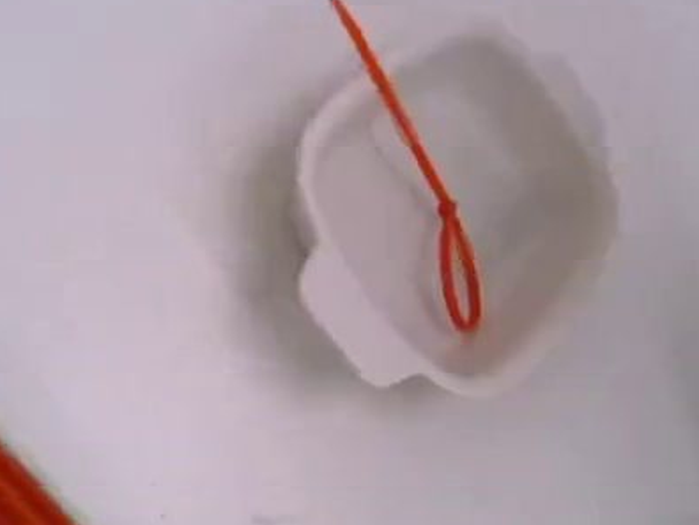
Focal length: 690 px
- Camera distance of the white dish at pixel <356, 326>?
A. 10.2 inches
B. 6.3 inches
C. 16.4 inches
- A
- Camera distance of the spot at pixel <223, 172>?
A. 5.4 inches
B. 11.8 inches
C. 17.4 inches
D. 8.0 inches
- B
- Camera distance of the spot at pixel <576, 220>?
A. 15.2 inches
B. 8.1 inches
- A
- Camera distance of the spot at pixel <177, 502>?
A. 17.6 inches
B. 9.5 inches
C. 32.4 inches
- B
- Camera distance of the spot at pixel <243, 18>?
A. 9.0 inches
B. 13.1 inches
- B
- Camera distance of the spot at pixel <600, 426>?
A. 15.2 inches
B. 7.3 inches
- A
